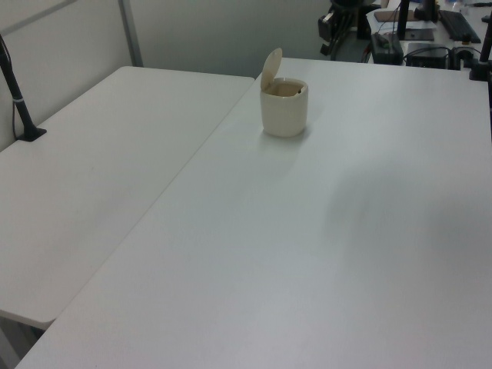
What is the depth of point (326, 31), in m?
1.032
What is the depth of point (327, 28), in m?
1.020
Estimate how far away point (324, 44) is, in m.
1.088
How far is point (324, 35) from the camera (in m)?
1.059
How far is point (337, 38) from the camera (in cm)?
108.7
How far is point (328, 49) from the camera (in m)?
1.093
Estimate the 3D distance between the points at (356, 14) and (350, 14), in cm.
4.6
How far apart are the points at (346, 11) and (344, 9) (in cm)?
1.3
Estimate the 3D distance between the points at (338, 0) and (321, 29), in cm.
7.0
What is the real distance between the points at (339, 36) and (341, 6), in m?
0.093
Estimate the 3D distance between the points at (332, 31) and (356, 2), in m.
0.084
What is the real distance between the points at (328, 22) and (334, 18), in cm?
2.3
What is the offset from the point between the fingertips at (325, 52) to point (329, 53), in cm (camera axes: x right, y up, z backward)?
0.9, -0.2, 0.1
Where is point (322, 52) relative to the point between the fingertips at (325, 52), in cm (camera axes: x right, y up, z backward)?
-1.0, -0.4, 1.4
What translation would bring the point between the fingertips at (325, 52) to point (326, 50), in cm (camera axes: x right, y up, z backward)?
-0.2, 0.0, 2.1
